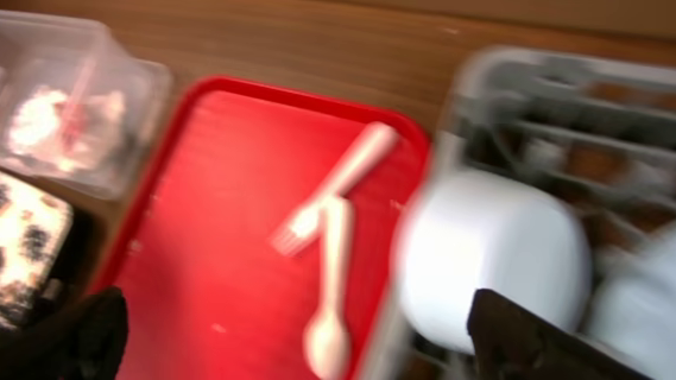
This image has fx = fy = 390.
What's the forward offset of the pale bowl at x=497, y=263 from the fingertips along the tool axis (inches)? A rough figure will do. about 3 inches
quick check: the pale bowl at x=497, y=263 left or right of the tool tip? right
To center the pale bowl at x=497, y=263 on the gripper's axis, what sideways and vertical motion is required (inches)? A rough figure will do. right: 4 inches and down: 2 inches
